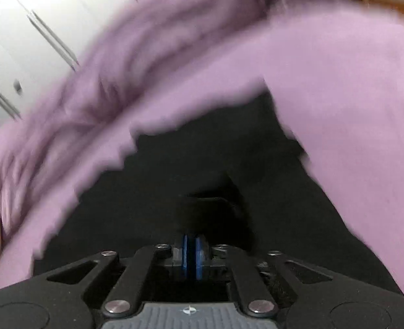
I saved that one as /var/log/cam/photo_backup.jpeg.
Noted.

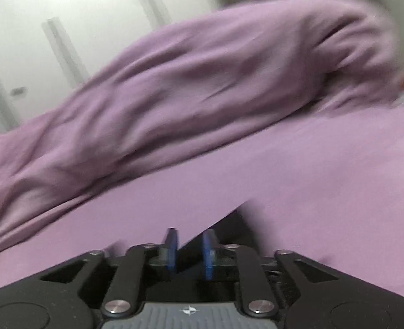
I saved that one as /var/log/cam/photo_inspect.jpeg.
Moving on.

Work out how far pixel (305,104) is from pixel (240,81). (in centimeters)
12.0cm.
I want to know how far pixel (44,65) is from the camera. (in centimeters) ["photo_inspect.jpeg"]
157.2cm.
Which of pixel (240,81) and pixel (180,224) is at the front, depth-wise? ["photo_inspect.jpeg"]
Pixel (180,224).
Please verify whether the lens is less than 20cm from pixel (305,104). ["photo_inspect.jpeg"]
No.
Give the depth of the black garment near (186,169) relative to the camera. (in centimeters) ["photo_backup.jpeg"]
26.7cm.
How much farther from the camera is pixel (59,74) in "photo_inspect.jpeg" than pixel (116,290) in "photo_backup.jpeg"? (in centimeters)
158.7cm.
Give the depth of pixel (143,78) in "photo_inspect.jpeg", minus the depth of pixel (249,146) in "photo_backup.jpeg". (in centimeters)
18.4cm.
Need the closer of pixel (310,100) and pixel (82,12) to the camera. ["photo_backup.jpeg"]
Pixel (310,100).
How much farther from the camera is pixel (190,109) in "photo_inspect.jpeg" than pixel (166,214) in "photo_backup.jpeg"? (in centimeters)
15.5cm.
